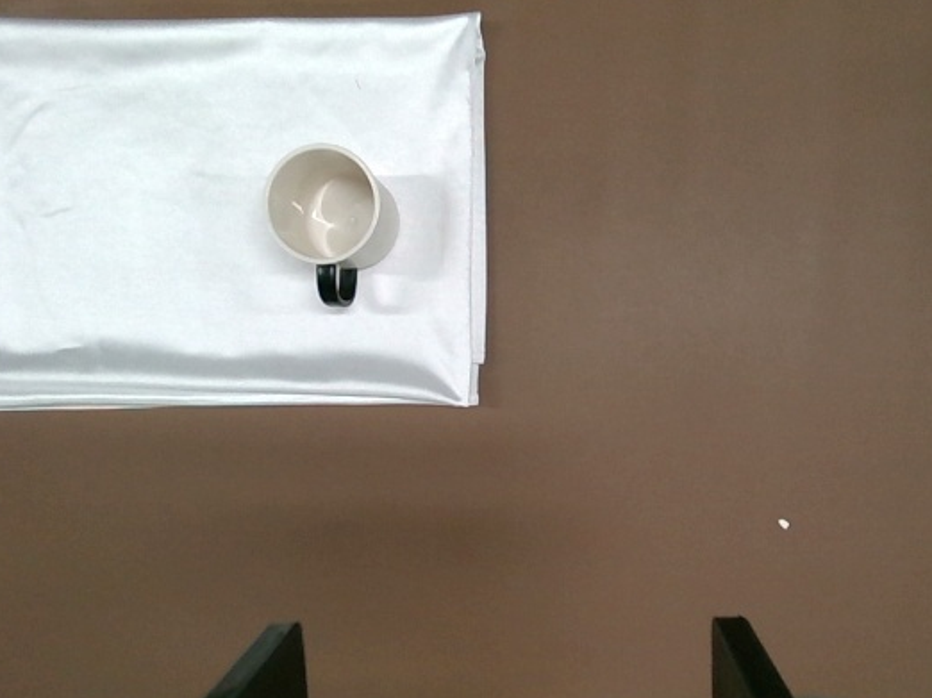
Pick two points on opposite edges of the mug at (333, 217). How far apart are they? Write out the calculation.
Real size ≈ 11.4 cm
Edges: (286, 155), (370, 266)
Size in the image = √((370 − 286)² + (266 − 155)²) = 139 px
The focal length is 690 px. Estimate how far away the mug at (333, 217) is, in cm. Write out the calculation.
Distance from the camera = focal length × real size ÷ size in the image = 690 × 11.4 ÷ 139 = 56.6 cm
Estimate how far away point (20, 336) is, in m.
0.634
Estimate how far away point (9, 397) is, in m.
0.637
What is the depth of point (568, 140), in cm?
62.1
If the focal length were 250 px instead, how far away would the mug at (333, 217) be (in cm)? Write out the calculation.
Distance from the camera = focal length × real size ÷ size in the image = 250 × 11.4 ÷ 139 = 20.5 cm
